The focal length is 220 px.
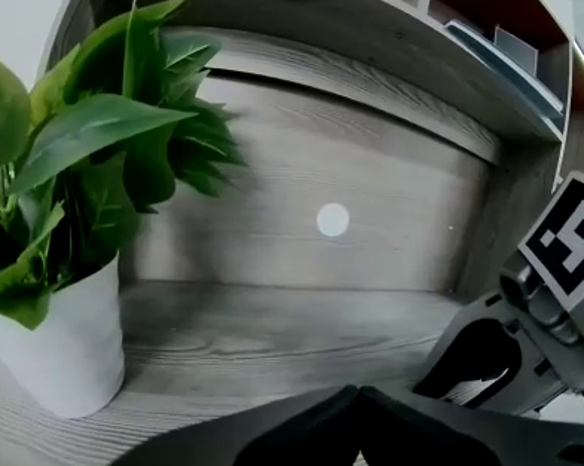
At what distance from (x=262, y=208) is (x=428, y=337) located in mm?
279

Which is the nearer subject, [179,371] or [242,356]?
[179,371]

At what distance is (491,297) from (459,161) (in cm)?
29.5

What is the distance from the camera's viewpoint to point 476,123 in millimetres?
280

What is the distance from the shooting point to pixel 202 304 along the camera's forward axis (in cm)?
27.0

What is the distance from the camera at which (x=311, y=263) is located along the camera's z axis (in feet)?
1.109

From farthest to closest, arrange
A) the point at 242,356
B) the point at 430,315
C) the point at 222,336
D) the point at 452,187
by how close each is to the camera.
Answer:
the point at 452,187 > the point at 430,315 > the point at 222,336 > the point at 242,356

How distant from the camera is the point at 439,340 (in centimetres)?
15.1

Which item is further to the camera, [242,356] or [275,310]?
[275,310]

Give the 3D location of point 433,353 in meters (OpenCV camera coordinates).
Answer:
(0.116, 0.103, 0.146)

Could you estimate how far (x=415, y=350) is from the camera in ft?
0.660

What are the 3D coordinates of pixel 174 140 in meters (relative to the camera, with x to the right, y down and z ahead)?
(-0.090, -0.070, 0.168)

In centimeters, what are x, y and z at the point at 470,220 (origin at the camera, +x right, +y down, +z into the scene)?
(33.7, -3.6, 34.5)

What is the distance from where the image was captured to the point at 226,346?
0.666 feet

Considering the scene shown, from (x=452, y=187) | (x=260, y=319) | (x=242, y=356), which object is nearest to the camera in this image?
(x=242, y=356)

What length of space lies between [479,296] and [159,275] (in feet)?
1.781

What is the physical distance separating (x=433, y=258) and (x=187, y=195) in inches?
16.14

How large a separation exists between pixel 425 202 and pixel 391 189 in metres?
0.071

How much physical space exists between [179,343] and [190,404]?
7.2 centimetres

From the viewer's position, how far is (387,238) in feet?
1.119

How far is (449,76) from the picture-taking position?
206 millimetres

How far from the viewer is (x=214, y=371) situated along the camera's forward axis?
0.562 ft

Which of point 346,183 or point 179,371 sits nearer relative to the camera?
point 179,371
